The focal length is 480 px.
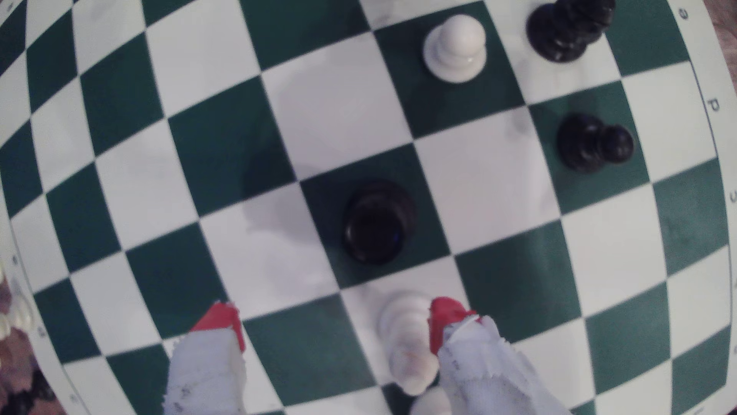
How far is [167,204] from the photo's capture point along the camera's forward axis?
141mm

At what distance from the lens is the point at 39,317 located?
0.151 metres

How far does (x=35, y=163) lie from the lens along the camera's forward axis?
141mm

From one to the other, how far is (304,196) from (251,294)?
3.6cm

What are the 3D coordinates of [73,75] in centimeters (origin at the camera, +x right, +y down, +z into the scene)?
(-12.2, -5.5, 13.5)

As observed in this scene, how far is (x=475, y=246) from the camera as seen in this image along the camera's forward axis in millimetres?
139

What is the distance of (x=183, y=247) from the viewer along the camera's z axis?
0.468ft

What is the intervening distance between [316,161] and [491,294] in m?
0.066

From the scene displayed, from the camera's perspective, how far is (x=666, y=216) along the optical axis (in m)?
0.135

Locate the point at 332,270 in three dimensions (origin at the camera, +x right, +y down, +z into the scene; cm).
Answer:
(-1.6, 1.6, 14.2)

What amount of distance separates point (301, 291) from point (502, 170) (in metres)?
0.071

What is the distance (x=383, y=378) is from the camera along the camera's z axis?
0.480 ft

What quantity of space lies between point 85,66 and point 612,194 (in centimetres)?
19.2

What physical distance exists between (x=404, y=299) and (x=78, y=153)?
0.427ft

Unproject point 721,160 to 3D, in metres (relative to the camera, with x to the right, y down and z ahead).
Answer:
(0.124, -0.021, 0.131)

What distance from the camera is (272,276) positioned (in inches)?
5.62

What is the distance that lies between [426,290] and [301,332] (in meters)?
0.042

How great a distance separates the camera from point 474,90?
132 millimetres
